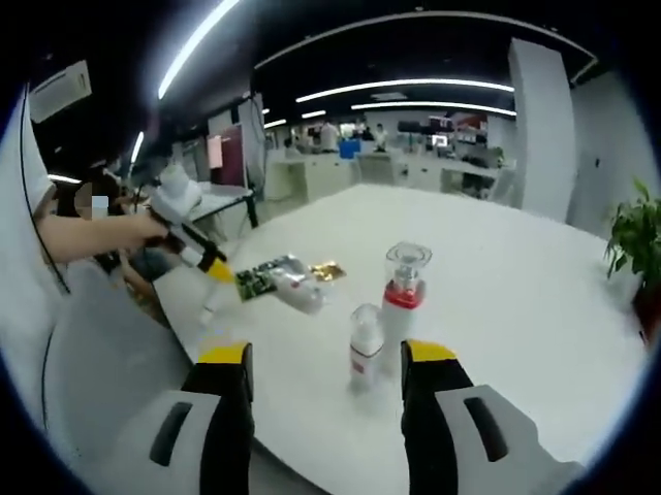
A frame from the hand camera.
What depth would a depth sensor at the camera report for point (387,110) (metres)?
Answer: 4.30 m
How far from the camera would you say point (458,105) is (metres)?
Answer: 3.39 m
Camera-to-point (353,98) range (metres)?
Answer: 4.25 m
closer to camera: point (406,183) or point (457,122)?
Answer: point (406,183)
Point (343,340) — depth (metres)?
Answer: 0.31 m
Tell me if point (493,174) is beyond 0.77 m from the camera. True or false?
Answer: true
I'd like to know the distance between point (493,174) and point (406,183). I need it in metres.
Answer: 1.07 m
